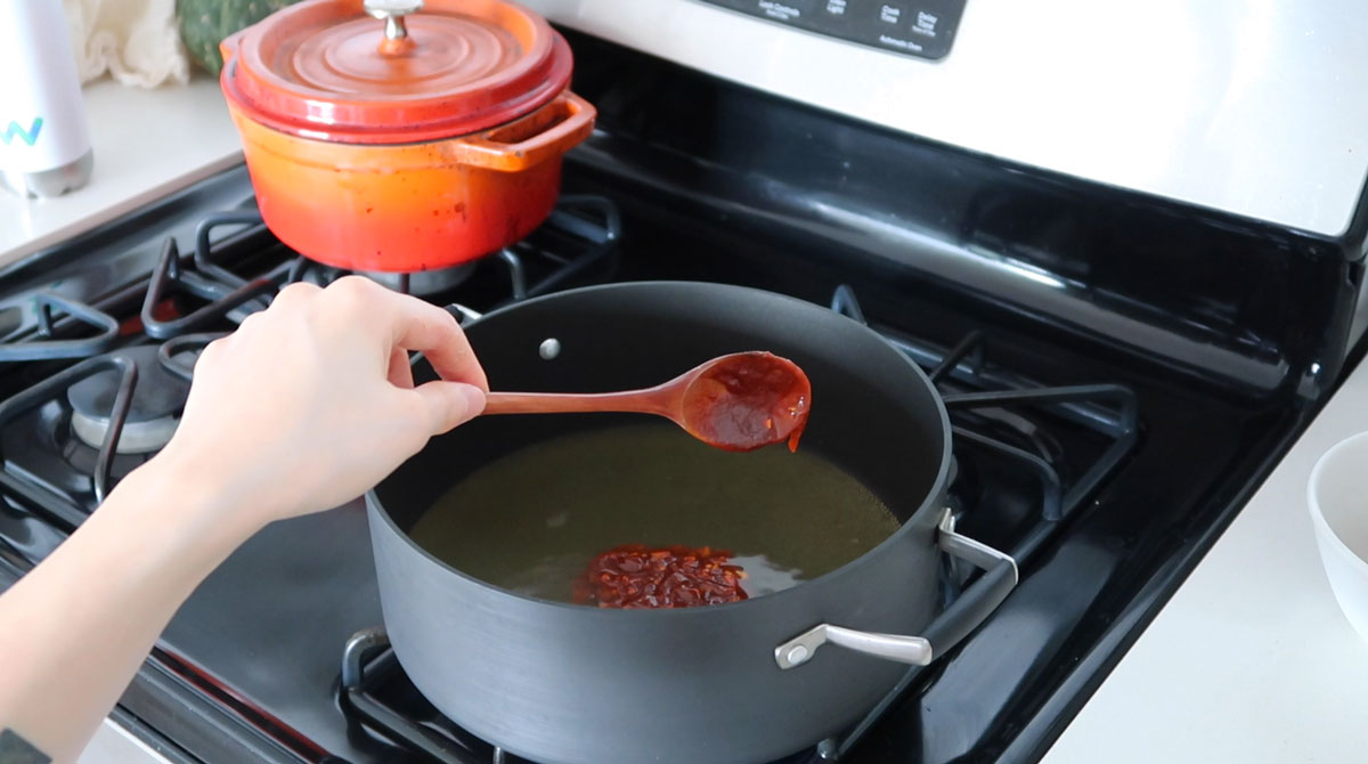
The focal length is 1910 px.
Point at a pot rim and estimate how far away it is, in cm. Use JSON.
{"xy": [731, 606], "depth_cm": 70.6}
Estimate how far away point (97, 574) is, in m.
0.651
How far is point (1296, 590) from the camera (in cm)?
83.9
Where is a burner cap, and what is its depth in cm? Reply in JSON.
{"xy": [143, 408], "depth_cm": 95.6}
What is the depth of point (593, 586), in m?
0.862
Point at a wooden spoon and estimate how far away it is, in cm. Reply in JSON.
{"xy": [698, 401], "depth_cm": 87.9}
